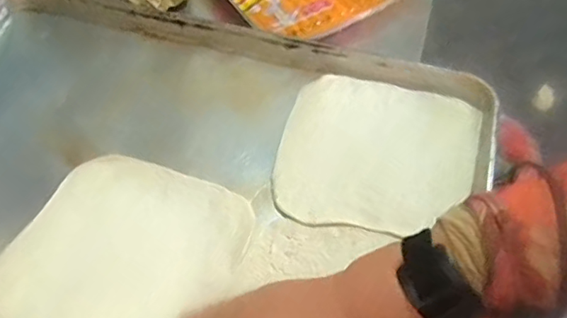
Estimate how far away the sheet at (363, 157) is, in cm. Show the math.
Endpoints: (279, 143), (473, 178)
Actual size ≈ 20.0 cm
Size in pixels = √((473 − 279)² + (178 − 143)²) = 197 px
Focal length ≈ 550 px
Distance from the camera = focal length × actual size / size in pixels = 550 × 20.0 / 197 = 55.8 cm
